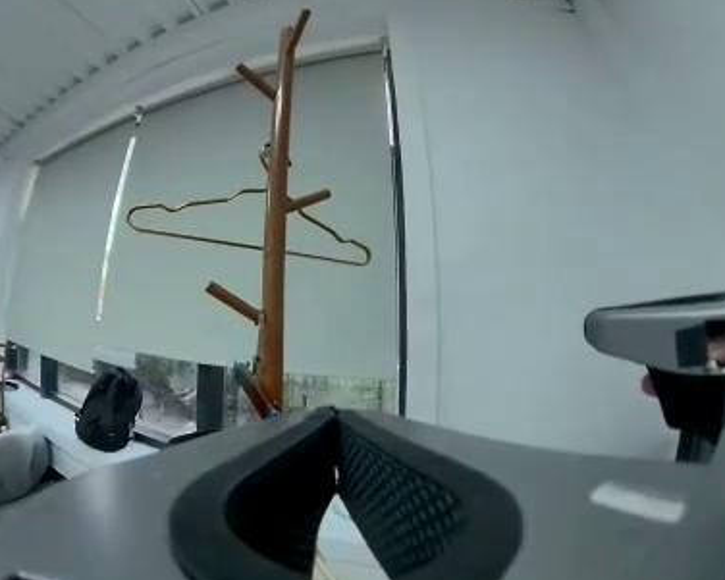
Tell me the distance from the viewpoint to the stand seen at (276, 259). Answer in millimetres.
402 mm
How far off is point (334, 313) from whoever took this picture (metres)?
1.172 m
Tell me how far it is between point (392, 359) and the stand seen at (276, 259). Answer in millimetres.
820 mm
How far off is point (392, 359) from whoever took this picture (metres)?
1.122 m
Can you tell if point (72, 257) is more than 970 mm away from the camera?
yep
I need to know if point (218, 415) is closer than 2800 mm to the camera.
yep
